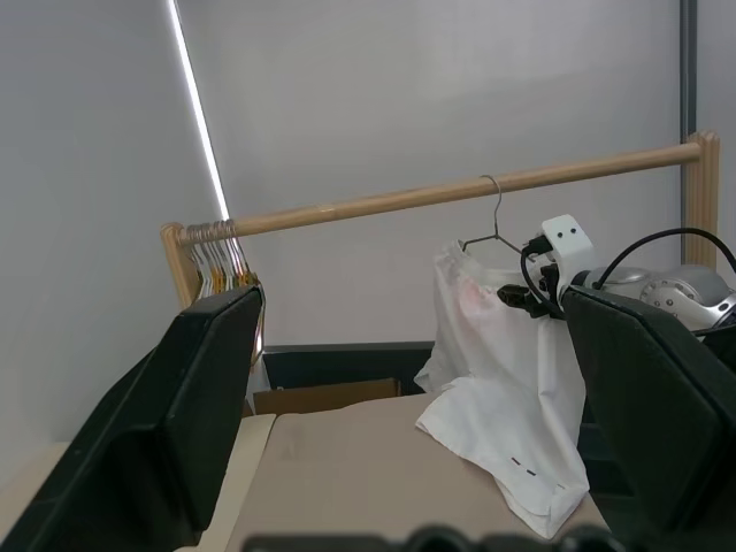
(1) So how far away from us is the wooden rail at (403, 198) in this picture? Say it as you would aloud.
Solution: Seventy-six centimetres.
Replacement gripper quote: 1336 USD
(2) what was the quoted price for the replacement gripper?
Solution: 1336 USD
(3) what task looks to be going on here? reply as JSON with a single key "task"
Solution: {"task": "handling a white garment on a hanger at a clothes rail"}
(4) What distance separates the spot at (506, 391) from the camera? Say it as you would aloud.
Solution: Sixty-five centimetres.
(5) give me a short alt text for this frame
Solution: Robot arm beside a white garment on a rail
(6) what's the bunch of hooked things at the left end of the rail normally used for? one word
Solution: hanging
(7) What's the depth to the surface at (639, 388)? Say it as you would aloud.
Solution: Eight centimetres.
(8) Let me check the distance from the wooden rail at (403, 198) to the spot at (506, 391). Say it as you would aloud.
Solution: Thirty-five centimetres.
